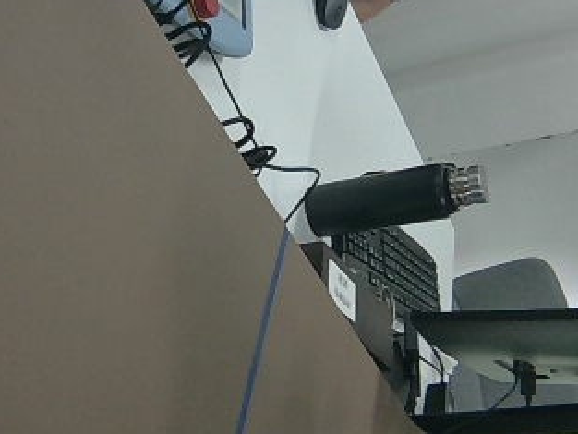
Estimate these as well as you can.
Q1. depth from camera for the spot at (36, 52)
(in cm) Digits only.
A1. 52.1

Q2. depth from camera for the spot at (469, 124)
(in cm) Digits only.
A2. 248.9

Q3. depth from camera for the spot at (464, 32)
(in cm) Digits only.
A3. 260.4

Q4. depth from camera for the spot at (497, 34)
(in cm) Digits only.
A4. 258.6

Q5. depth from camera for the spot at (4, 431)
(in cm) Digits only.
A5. 45.3

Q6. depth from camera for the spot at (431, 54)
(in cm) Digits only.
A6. 268.2

